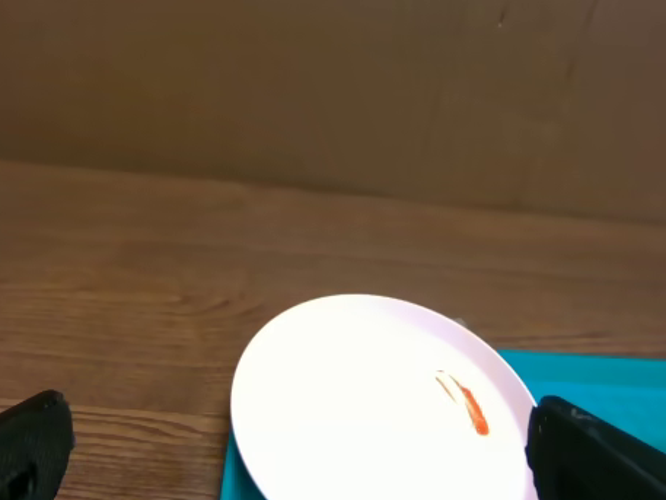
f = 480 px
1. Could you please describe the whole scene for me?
A white plate with a reddish-orange mark on it rests partly over a flat teal item on a brown wood-grain surface. A plain brown surface rises behind it, and two dark gripper fingers show at the lower left and lower right edges.
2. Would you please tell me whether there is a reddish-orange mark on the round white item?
Yes, there is a reddish-orange mark on it.
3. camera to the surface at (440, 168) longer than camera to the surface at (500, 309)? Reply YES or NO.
YES
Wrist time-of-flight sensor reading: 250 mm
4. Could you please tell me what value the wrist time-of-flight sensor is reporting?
250 mm
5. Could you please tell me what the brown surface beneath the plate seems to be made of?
It seems to be made of wood, or something with a wood-grain finish.
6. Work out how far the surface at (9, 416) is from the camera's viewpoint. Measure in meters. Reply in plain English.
About 0.075 metres from the camera.
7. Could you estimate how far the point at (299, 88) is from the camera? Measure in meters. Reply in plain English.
0.538 metres or so.
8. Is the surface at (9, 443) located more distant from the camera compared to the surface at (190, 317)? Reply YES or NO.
NO
